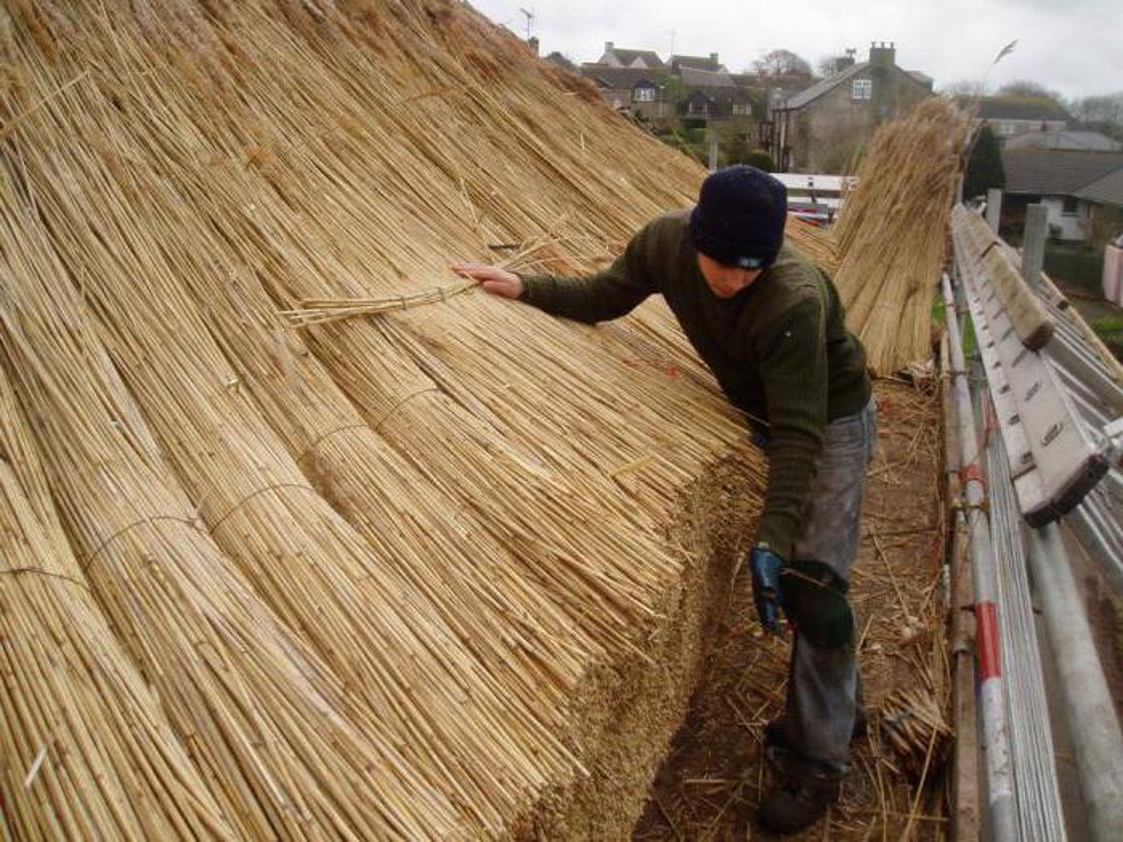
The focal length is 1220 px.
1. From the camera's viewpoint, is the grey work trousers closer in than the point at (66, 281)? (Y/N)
N
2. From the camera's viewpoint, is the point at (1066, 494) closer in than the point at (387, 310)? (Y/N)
Y
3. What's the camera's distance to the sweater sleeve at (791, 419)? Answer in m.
The camera is 2.48 meters from the sweater sleeve at (791, 419).
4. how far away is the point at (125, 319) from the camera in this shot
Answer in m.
Depth: 2.25 meters.
